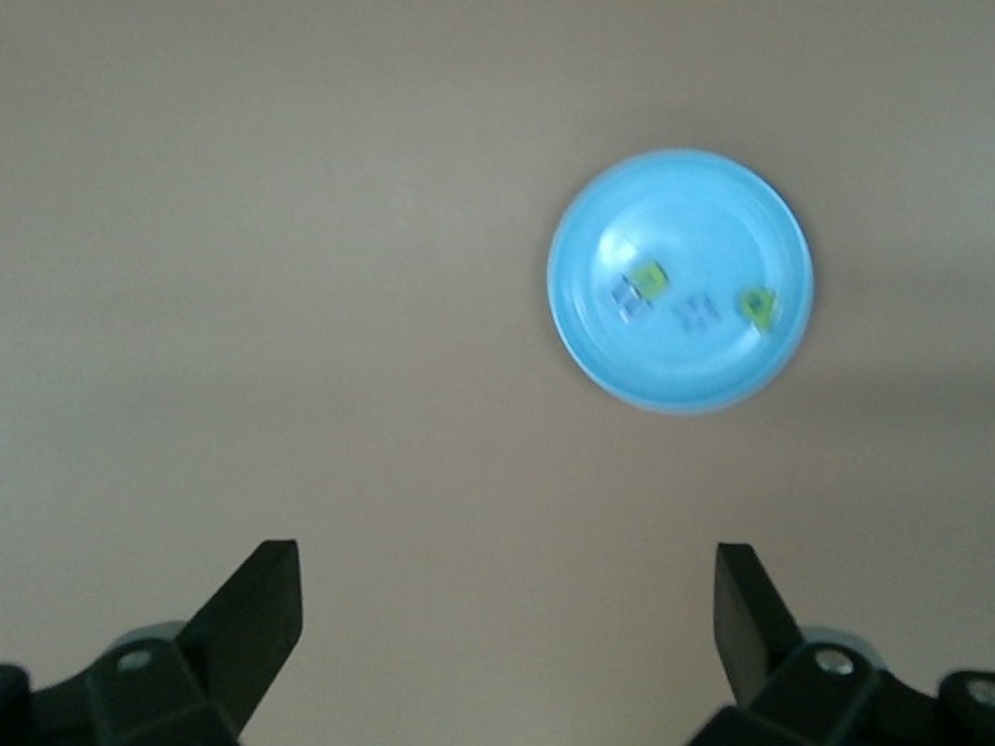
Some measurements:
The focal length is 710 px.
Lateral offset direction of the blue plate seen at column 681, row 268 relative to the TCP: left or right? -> right
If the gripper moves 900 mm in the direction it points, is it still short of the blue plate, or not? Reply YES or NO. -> NO
